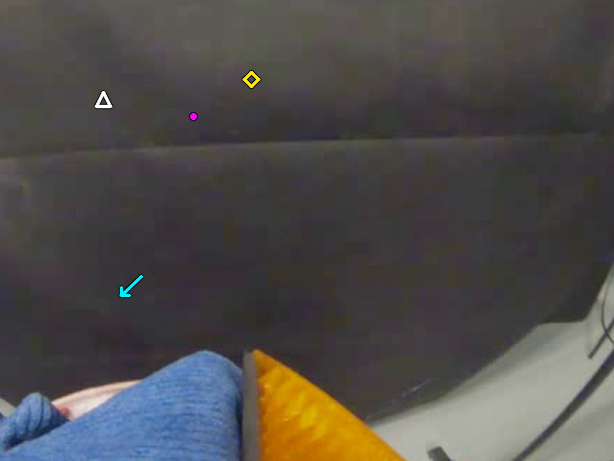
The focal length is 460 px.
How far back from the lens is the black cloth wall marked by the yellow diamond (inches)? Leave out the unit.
18.1
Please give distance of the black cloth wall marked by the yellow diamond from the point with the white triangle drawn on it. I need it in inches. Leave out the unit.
6.6
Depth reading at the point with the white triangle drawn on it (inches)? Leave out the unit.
17.4
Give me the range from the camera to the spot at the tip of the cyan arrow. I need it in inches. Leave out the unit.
22.8
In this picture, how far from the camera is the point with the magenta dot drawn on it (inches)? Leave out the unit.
18.5
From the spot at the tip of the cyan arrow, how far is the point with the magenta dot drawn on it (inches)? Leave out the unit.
11.8
